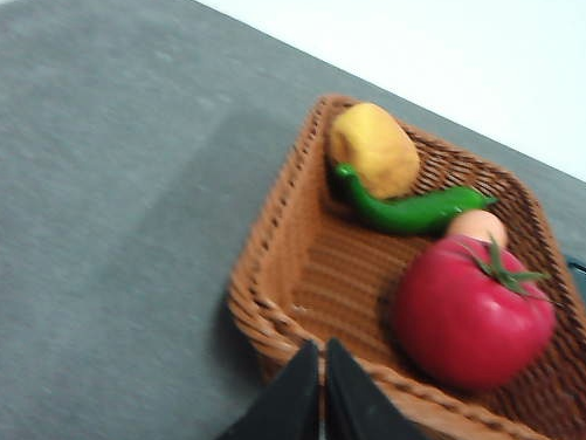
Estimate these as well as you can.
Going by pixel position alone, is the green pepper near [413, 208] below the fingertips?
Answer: No.
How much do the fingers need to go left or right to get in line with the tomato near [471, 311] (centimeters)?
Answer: 7.0 cm to the right.
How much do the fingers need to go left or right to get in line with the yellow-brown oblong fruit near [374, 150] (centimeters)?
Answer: 3.4 cm to the right.
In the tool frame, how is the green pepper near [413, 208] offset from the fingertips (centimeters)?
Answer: Move the gripper 6.7 cm to the right, 5.4 cm down and 26.8 cm forward.
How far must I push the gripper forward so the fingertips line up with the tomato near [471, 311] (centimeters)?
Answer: About 11.7 cm, forward only.
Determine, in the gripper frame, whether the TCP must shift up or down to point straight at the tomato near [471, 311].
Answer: In the gripper's frame, the vertical direction toward the tomato near [471, 311] is down.
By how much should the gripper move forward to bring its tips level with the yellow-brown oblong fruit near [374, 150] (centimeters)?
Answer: Around 24.8 cm to go.
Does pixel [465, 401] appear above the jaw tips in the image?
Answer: No.
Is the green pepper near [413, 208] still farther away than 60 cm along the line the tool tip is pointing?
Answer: No
